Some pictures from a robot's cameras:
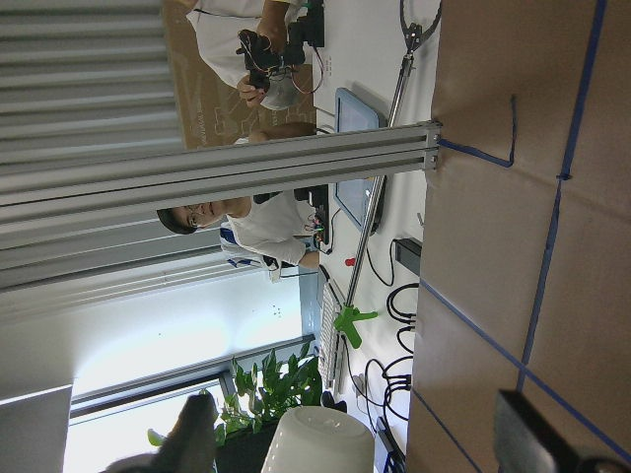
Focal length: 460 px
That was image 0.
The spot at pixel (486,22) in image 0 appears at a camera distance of 53.0 centimeters.
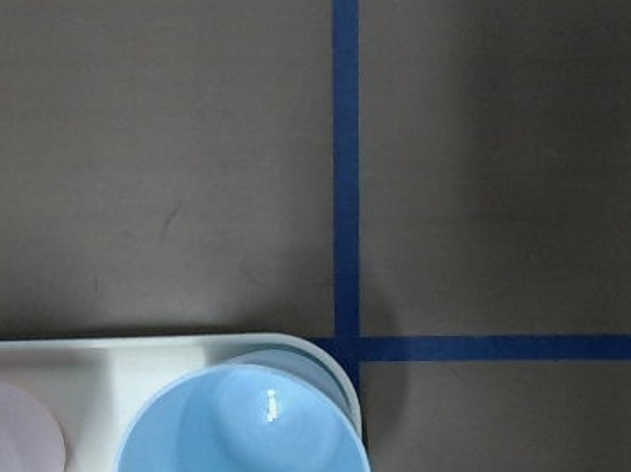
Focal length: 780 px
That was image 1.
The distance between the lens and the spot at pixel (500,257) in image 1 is 30.2 centimeters.
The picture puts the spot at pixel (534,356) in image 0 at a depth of 55.5 centimeters.
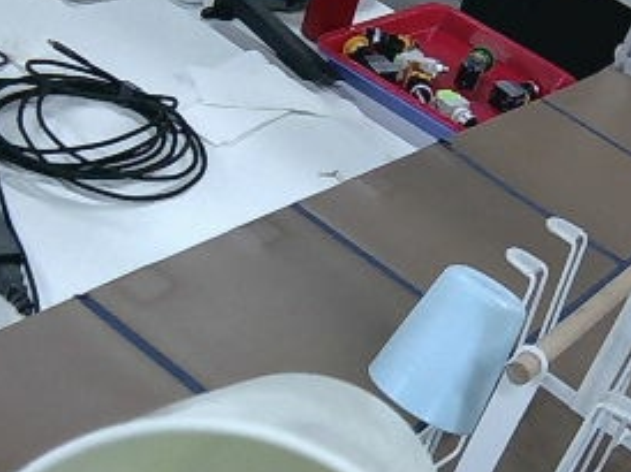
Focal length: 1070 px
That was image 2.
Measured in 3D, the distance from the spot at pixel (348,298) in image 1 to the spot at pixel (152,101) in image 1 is 10.8 centimeters.
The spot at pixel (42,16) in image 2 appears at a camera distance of 125.5 centimeters.
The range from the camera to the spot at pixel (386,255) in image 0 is 103.8 centimeters.
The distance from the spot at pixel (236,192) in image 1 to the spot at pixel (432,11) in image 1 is 10.2 centimeters.
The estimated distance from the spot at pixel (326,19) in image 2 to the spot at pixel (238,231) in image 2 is 58.7 centimeters.
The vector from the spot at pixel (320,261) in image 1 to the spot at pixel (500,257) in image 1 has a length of 7.1 centimeters.
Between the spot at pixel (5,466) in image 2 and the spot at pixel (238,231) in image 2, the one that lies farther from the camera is the spot at pixel (238,231) in image 2.
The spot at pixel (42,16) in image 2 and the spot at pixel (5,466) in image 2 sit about 74.2 centimeters from each other.
